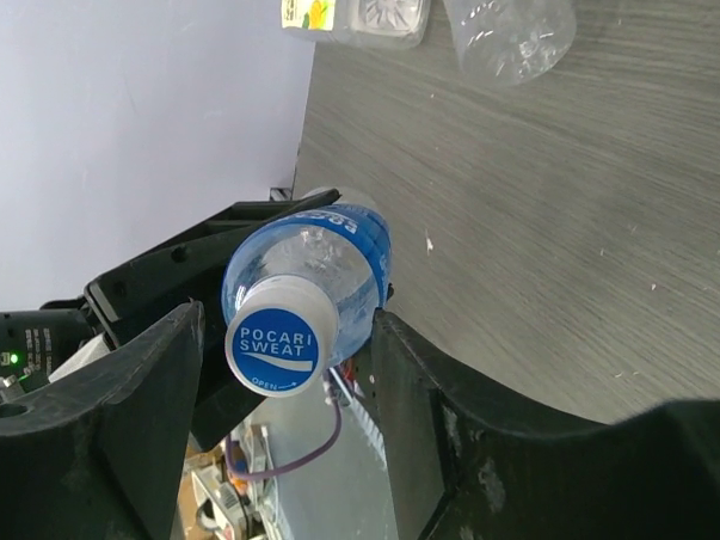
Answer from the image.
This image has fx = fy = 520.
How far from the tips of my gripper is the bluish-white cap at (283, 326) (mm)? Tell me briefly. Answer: 8 mm, roughly.
